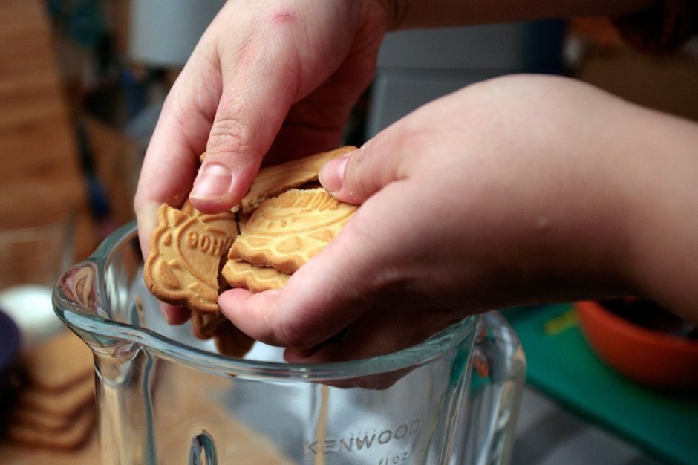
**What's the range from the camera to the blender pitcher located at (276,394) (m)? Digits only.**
0.327

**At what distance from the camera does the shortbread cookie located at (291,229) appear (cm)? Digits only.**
34.8

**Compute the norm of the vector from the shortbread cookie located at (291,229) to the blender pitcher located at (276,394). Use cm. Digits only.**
6.0

